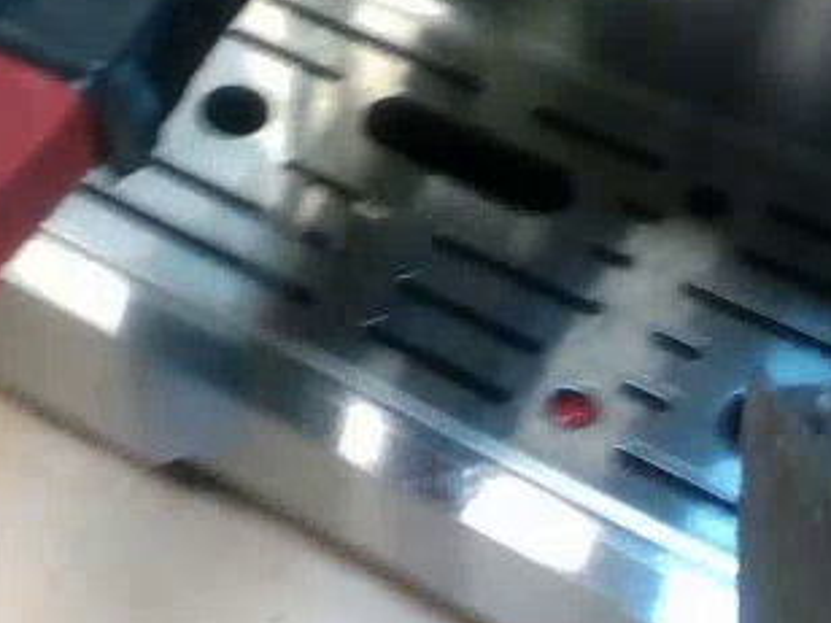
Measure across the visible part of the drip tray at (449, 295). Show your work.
Actual size ≈ 13.2 cm
Edge pixels: (486, 620), (736, 133)
Apparent size = √((736 − 486)² + (620 − 133)²) = 547 px
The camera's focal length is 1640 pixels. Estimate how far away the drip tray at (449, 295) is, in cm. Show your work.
Depth = focal length × actual size / apparent size = 1640 × 13.2 / 547 = 39.6 cm
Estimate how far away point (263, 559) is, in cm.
38.9
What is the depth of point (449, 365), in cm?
35.5
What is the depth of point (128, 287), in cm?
37.4
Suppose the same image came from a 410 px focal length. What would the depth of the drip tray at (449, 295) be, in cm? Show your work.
Depth = focal length × actual size / apparent size = 410 × 13.2 / 547 = 9.9 cm
